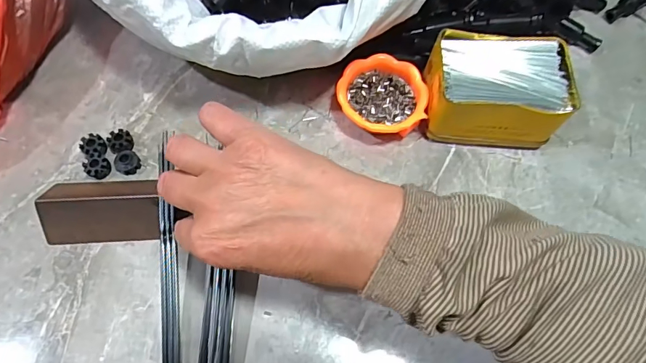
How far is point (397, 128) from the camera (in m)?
0.367
